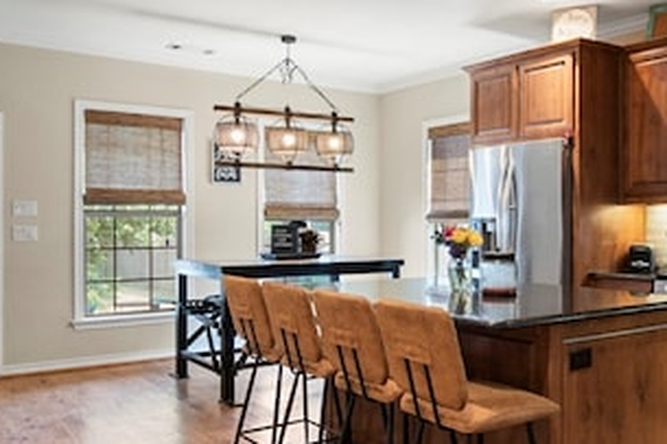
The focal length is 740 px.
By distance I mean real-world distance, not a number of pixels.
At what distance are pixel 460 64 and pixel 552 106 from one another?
6.63 feet

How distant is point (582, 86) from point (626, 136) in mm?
486

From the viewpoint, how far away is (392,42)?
231 inches

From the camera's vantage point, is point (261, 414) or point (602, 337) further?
point (261, 414)

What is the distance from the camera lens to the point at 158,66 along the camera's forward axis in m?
6.69

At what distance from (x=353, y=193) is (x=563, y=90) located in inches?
132

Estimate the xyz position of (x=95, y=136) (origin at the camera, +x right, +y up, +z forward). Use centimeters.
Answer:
(-193, 70, 642)

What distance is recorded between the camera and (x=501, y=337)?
2.81m

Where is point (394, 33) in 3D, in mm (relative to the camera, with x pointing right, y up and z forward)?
(478, 1418, 5601)

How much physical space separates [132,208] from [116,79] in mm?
1088

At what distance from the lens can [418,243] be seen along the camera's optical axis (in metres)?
7.29

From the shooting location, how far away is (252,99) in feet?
23.5

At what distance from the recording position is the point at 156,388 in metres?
5.55

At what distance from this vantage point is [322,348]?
3003 millimetres

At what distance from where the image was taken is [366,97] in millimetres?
7813

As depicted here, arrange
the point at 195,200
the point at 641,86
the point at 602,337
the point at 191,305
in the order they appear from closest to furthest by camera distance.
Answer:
the point at 602,337, the point at 641,86, the point at 191,305, the point at 195,200

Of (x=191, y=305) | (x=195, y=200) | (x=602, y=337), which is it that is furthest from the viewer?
(x=195, y=200)

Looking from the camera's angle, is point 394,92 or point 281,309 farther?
point 394,92

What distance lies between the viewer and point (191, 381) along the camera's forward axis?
5745 millimetres

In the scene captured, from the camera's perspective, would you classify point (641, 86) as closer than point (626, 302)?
No

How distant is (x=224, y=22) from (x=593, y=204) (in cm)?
288

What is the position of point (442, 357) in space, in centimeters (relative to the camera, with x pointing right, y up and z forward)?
(35, -43, 231)

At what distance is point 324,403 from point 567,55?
269 cm
